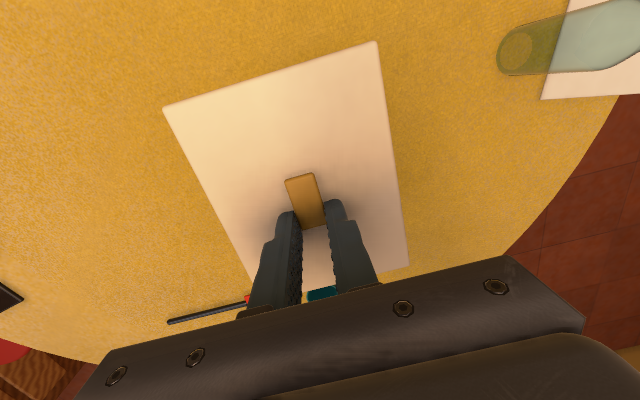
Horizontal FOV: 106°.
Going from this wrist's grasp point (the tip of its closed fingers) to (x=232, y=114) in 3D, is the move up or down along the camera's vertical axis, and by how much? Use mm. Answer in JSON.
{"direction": "up", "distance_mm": 56}

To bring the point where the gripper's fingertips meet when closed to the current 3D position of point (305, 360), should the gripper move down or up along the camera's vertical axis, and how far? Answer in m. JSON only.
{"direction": "down", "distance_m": 0.021}

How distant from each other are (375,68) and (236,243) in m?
0.13

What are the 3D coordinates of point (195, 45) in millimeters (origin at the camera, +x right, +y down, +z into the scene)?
(-161, -199, 315)

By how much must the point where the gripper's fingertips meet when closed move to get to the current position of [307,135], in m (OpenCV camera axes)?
(-0.002, -0.047, -0.021)

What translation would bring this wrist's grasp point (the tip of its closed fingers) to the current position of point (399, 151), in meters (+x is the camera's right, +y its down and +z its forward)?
(0.131, -0.089, 0.236)

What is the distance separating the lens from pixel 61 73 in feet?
1.05

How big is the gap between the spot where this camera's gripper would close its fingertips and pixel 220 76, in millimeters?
285

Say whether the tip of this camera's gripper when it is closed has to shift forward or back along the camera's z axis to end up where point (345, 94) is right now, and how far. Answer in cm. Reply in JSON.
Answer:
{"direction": "back", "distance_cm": 2.9}

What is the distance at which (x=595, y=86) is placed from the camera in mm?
359

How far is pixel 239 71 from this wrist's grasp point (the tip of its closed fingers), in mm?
277

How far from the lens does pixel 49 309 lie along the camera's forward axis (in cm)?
48.6

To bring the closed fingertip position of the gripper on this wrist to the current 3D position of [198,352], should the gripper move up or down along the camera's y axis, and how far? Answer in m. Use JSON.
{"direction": "down", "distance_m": 0.025}

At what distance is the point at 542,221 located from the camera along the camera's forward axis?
133.8 cm

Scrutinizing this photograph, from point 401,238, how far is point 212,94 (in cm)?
13.9

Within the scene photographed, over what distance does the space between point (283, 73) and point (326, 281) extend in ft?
0.44

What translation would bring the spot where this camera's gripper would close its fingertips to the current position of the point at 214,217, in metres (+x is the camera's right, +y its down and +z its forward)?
(-0.177, 0.018, 0.268)

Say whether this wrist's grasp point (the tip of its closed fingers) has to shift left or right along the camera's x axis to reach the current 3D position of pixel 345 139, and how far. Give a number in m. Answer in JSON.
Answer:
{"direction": "right", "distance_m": 0.018}

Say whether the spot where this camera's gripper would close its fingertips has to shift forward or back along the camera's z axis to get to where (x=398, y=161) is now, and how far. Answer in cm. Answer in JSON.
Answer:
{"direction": "forward", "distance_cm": 24.3}

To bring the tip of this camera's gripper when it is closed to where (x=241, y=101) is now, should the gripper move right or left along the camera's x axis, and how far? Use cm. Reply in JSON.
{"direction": "left", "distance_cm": 3.5}
